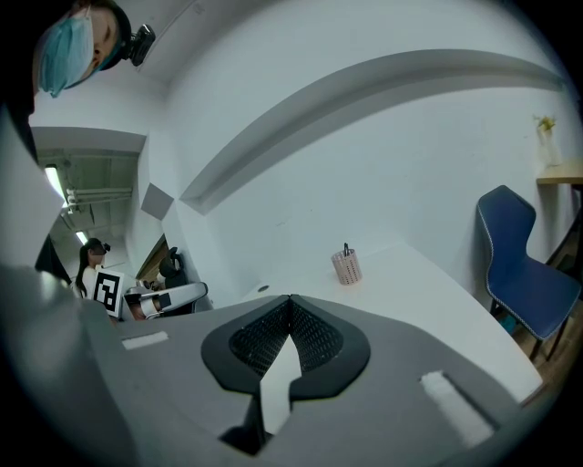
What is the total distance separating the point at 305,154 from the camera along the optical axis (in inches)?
23.18

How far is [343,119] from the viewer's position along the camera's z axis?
19.48 inches

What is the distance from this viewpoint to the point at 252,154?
27.10 inches

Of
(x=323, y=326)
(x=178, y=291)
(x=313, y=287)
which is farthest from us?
(x=313, y=287)

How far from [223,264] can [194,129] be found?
927 mm

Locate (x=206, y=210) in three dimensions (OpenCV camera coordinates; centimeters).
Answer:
(-63.7, -13.9, 90.4)

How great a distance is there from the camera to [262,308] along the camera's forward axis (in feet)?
0.274

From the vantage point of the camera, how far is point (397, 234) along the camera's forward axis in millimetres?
495

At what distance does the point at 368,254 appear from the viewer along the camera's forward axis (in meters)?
0.553

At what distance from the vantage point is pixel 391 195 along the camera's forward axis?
483 mm

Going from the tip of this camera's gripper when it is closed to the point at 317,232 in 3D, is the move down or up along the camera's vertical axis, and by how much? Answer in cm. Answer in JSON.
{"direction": "up", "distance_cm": 4.0}

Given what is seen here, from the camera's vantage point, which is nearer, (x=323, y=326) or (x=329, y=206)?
(x=323, y=326)

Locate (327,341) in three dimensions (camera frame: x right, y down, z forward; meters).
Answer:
(0.019, 0.063, 0.064)

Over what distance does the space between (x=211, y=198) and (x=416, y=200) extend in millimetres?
1153

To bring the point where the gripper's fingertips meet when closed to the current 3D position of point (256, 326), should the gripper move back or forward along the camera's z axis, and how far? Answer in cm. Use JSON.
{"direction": "back", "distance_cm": 3.8}

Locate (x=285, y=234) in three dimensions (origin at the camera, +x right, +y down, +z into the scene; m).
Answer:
(-0.040, 0.028, 0.693)

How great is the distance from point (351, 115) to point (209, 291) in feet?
4.059

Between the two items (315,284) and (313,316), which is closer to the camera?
(313,316)

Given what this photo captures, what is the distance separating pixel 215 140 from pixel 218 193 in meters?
0.358

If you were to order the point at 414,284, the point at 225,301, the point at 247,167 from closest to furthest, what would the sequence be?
1. the point at 414,284
2. the point at 247,167
3. the point at 225,301

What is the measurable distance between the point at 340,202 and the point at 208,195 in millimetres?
873

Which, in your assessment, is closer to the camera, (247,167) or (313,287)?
(313,287)

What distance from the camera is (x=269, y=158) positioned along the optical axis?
25.90 inches

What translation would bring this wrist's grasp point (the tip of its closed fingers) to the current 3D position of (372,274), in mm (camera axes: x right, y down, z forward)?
(266, 95, 300)

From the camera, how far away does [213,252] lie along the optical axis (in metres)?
0.897

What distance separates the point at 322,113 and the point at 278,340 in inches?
30.40

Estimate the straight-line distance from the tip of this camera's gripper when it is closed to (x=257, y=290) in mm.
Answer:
670
